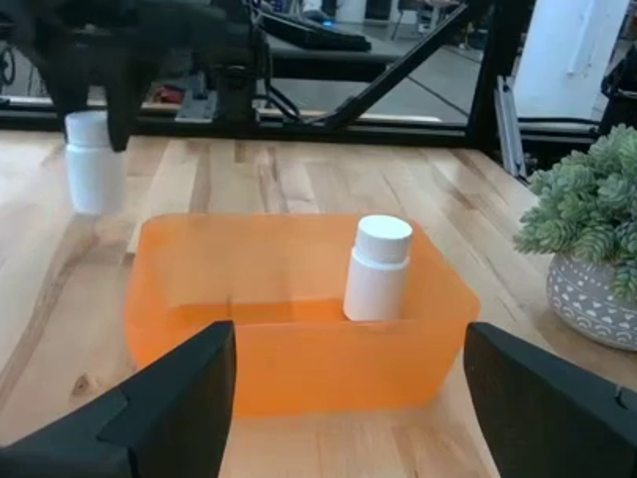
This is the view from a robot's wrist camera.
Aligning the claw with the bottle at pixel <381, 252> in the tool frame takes 36 mm right and 53 mm down.
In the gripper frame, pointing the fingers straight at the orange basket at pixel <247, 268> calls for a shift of 52 mm left and 75 mm down.
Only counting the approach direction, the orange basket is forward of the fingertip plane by 237 mm.
